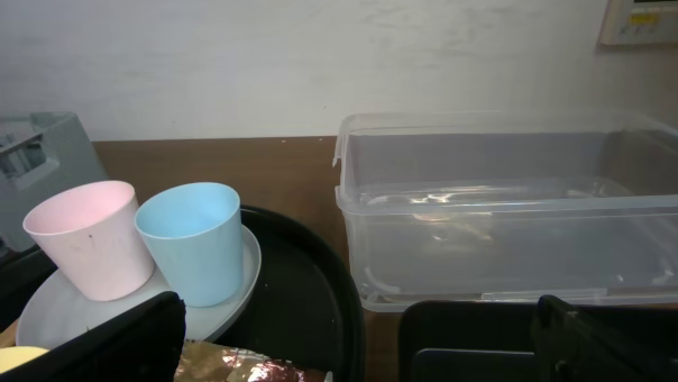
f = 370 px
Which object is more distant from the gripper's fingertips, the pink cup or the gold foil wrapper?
The pink cup.
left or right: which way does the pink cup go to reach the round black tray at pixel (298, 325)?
Right.
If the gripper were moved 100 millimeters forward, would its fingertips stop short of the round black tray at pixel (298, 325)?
Yes.
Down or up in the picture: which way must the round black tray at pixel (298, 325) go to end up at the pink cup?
Up.
